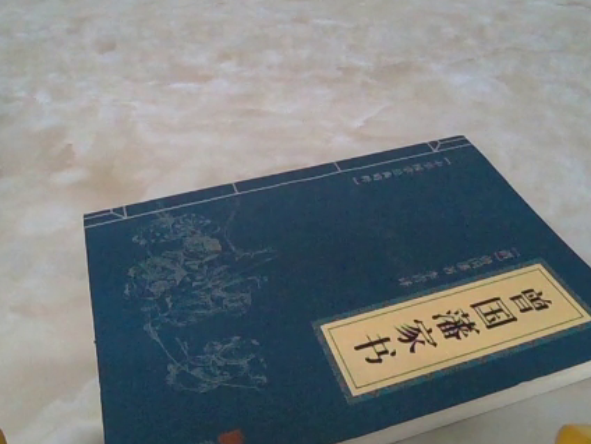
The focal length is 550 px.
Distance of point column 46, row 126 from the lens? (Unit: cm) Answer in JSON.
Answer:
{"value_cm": 29.7}
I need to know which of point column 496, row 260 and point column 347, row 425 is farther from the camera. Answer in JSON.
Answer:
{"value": "point column 496, row 260"}
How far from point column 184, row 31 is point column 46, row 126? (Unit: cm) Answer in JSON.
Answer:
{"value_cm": 12.6}
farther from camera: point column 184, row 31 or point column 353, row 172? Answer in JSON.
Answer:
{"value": "point column 184, row 31"}
